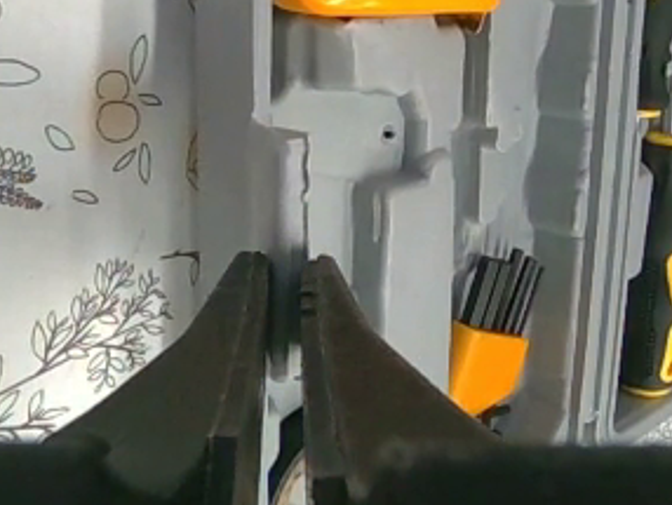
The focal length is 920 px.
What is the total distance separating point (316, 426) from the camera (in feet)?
0.280

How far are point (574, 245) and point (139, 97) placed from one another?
0.436ft

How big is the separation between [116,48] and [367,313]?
0.079 metres

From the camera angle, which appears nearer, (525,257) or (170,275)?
(170,275)

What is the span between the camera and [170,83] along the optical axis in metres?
0.169

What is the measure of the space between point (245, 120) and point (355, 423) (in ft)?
0.282

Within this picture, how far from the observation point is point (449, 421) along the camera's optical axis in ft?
0.279

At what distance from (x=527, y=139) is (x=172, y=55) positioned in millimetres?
110

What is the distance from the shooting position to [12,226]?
15.4 centimetres

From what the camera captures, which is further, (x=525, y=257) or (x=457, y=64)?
(x=525, y=257)

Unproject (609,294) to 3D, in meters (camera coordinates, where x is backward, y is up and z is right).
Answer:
(-0.260, -0.011, 0.076)

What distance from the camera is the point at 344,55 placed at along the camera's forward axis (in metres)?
0.173

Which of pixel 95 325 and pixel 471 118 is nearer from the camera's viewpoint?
pixel 95 325

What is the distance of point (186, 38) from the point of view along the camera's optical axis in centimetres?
16.9

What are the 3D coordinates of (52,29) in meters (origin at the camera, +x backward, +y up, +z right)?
(-0.150, 0.038, -0.048)

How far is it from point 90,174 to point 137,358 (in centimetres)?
3.9

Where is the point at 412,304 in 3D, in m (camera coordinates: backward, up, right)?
(-0.207, -0.011, 0.017)

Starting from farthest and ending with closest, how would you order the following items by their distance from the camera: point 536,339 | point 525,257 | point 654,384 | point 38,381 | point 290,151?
point 654,384 → point 536,339 → point 525,257 → point 38,381 → point 290,151

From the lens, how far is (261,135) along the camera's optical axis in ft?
0.498

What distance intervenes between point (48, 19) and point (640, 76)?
6.46 inches

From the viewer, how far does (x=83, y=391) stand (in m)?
0.173

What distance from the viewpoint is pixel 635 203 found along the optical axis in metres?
0.263

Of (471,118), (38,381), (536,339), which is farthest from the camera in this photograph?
(536,339)
